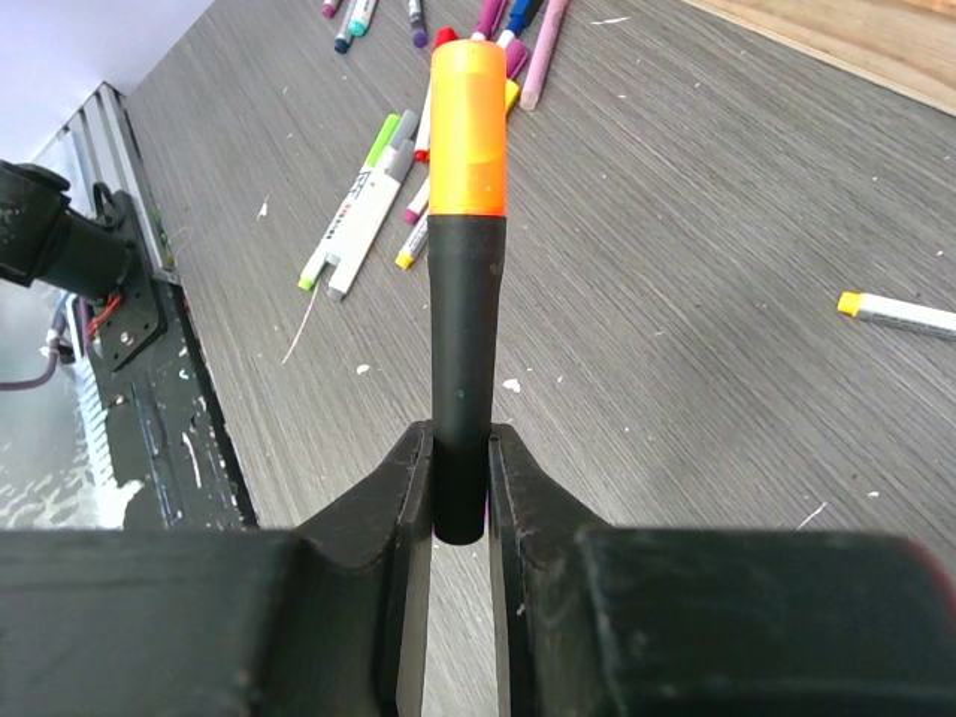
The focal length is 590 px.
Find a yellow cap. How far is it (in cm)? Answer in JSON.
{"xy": [469, 141], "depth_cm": 11.2}
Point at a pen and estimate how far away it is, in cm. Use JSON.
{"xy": [320, 257], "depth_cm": 41.4}
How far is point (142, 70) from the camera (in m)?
0.695
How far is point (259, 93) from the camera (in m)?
0.530
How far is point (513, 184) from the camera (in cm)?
36.5
